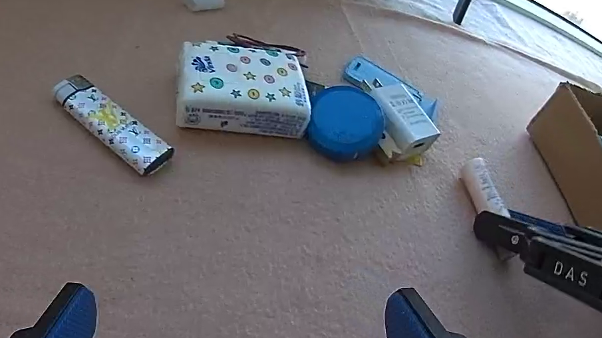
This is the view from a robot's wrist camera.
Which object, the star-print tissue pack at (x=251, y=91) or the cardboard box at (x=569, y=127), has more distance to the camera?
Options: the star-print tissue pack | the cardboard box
the cardboard box

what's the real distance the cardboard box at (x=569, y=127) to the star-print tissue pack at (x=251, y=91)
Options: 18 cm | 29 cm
29 cm

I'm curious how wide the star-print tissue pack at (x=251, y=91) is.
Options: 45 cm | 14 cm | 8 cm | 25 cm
8 cm

